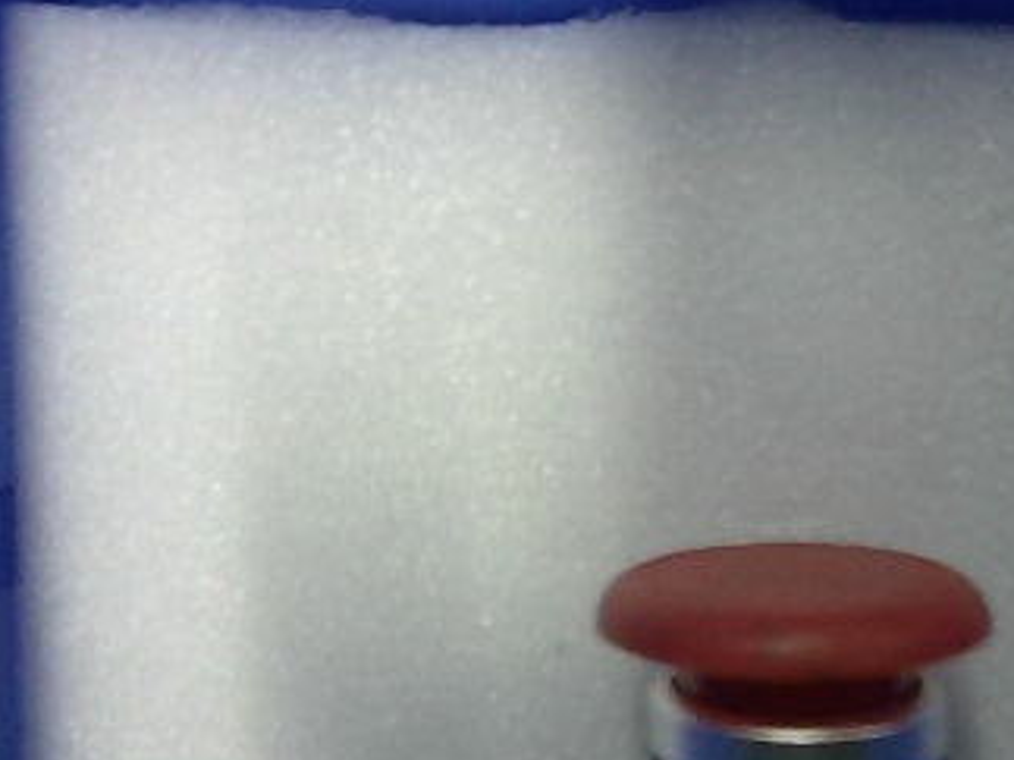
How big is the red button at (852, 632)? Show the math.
True size ≈ 4.0 cm
Edges: (604, 632), (987, 632)
Apparent size = 987 - 604 = 383 px
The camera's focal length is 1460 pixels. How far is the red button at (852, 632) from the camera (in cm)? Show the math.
Depth = focal length · true size / apparent size = 1460 · 4.0 / 383 = 15.2 cm
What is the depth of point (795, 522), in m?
0.170
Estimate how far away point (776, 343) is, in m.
0.170
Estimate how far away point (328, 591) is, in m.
0.171
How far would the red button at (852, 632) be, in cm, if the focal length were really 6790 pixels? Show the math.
Depth = focal length · true size / apparent size = 6790 · 4.0 / 383 = 70.9 cm
